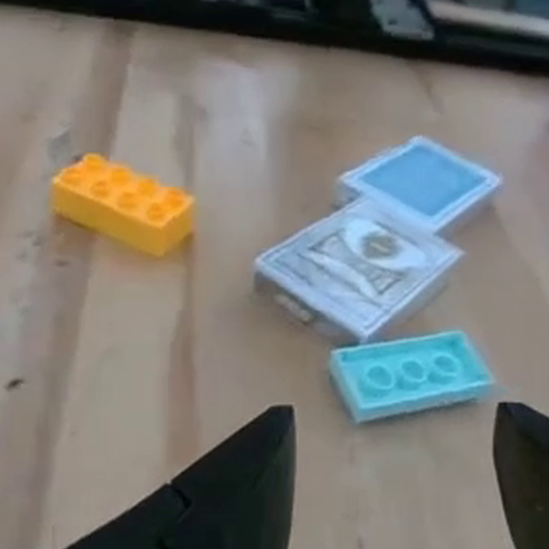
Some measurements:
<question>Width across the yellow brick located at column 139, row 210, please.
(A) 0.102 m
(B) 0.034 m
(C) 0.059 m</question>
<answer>(B)</answer>
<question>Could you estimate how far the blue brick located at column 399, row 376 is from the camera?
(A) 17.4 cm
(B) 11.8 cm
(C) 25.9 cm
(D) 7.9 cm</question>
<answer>(C)</answer>
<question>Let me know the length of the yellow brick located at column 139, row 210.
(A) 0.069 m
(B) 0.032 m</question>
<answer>(A)</answer>
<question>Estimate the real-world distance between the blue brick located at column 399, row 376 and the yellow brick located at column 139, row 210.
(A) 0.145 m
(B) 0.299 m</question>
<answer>(A)</answer>
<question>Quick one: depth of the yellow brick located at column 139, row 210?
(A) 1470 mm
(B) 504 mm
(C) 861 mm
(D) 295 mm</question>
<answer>(D)</answer>
